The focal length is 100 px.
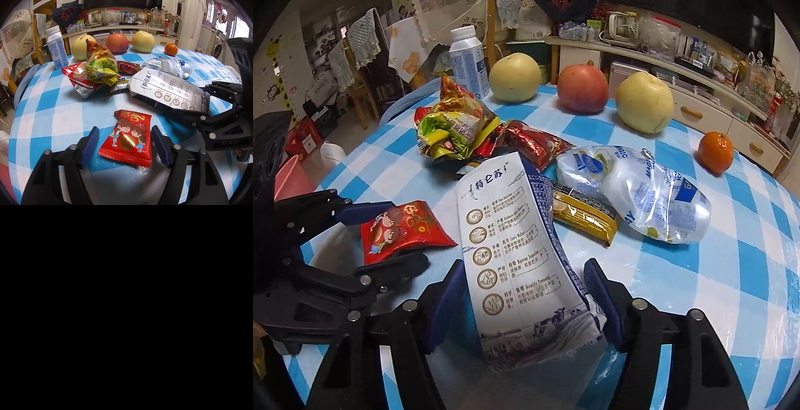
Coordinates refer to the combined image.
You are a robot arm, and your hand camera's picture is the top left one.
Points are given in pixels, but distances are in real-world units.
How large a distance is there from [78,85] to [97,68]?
47 millimetres

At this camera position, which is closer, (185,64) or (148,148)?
(148,148)

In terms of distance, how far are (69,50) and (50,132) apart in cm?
128.5

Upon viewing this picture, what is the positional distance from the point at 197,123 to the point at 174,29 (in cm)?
195.8

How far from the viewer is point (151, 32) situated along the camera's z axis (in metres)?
1.129

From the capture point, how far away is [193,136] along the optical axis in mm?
118

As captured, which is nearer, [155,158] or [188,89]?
[155,158]

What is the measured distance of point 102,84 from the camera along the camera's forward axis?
143mm

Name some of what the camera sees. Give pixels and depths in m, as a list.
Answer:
- red candy packet (129, 135): 0.099 m
- orange (170, 50): 0.286 m
- blue-checked tablecloth (47, 113): 0.135 m
- apple (117, 42): 0.244 m
- milk bottle (56, 47): 0.183 m

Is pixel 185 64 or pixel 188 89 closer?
pixel 188 89

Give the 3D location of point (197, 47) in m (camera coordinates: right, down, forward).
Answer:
(1.542, -1.203, 1.371)

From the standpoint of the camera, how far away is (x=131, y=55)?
0.901 ft

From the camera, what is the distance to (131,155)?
87mm

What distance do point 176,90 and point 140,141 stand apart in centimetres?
9.4

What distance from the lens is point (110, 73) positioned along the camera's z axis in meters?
0.114

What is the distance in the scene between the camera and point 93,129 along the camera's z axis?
0.352 feet

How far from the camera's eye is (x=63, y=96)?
0.534 ft

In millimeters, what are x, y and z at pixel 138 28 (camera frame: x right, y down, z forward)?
(188, -1031, 1042)
